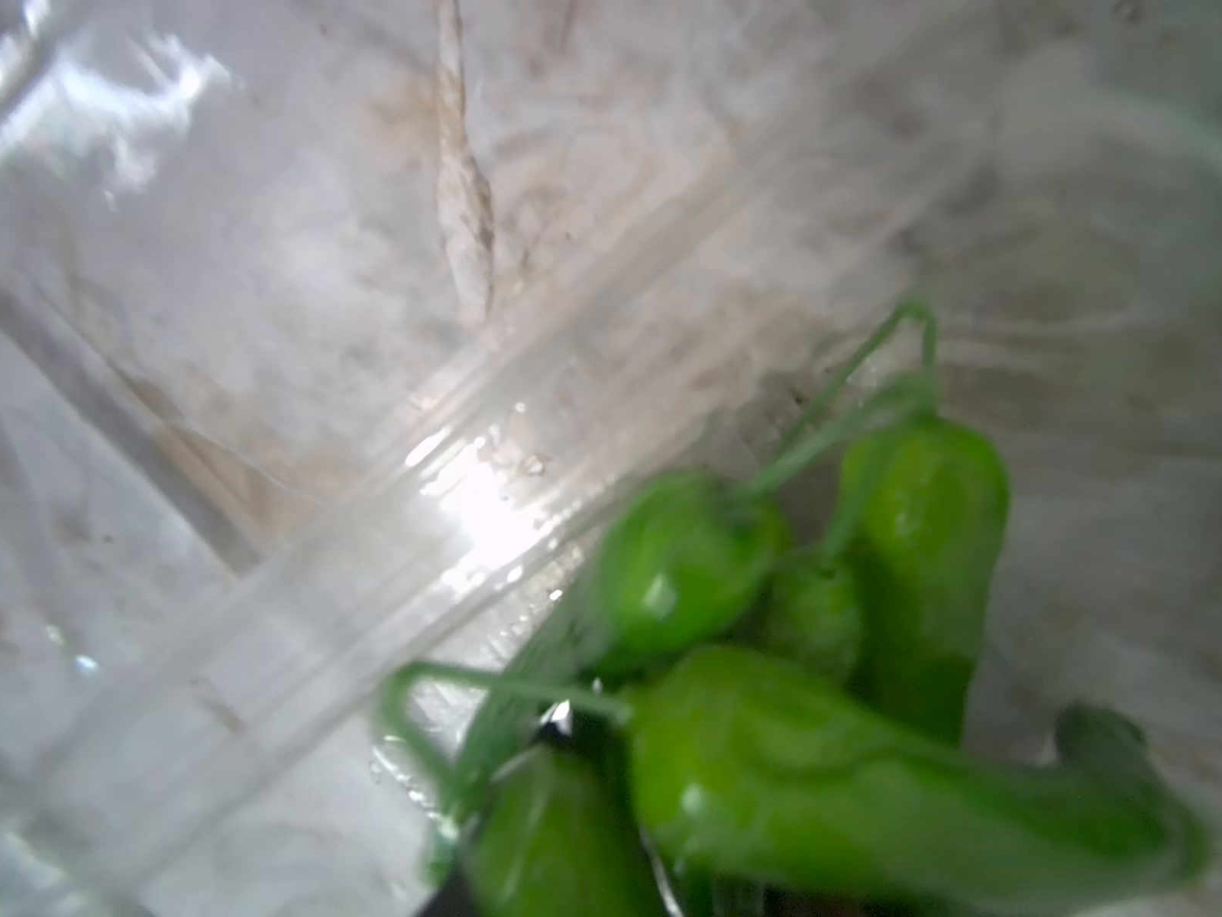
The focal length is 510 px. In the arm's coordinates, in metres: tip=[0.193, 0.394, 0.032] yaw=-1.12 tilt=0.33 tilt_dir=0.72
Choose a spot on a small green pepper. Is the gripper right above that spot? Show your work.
Small green pepper: pixel (555, 854)
Going straight down, the gripper lands at: (675, 695)
Gap right in the picture ≈ -0.009 m
Gap up in the picture ≈ 0.013 m (as if seen from straight overhead; perspective puts the point's pixel below the landing spot)
Picture right, in the arm's axes = (cos(yaw), sin(yaw)) = (cos(-1.12), sin(-1.12)) = (0.436, -0.900)
Picture up, in the arm's axes = (-sin(yaw), cos(yaw)) = (0.900, 0.436)
Move = gap right × picture right + gap up × picture up = -0.009 × (0.436, -0.900) + 0.013 × (0.900, 0.436) = (0.008, 0.014) m
Target = tip + move = (0.193, 0.394) + (0.008, 0.014) = (0.201, 0.408) m
Distance to move = √(0.008² + 0.014²) = 0.016 m
Lined up (within 0.02 m)? 0.016 < 0.02, so yes
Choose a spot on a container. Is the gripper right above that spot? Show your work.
Container: pixel (1187, 406)
Going straight down, the gripper lands at: (675, 695)
Gap right in the picture ≈ 0.094 m
Gap up in the picture ≈ 0.059 m
Picture right, in the arm's axes = (cos(yaw), sin(yaw)) = (cos(-1.12), sin(-1.12)) = (0.436, -0.900)
Picture up, in the arm's axes = (-sin(yaw), cos(yaw)) = (0.900, 0.436)
Move = gap right × picture right + gap up × picture up = 0.094 × (0.436, -0.900) + 0.059 × (0.900, 0.436) = (0.094, -0.059) m
Target = tip + move = (0.193, 0.394) + (0.094, -0.059) = (0.287, 0.335) m
Distance to move = √(0.094² + (-0.059)²) = 0.111 m
Lined up (within 0.02 m)? 0.111 ≥ 0.02, so no
